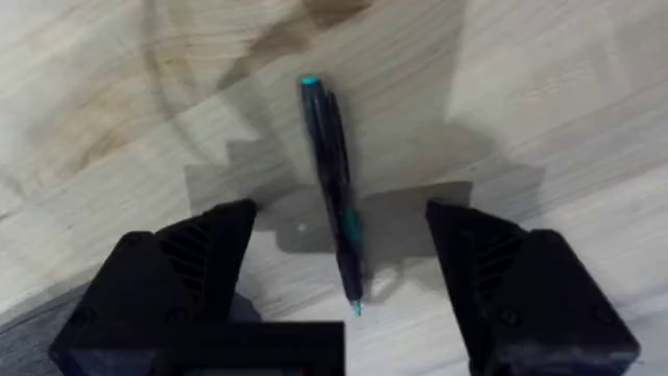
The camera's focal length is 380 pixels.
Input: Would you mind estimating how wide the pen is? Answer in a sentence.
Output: The real width of the pen is roughly 14mm.
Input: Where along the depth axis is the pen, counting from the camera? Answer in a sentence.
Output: In camera coordinates, the pen has a depth of 172mm.
